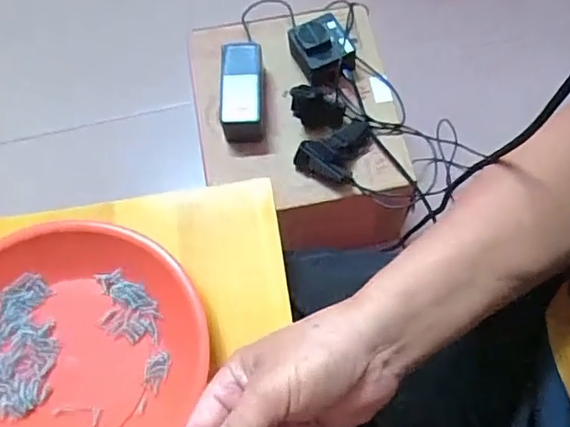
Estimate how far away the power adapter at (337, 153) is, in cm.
71.3
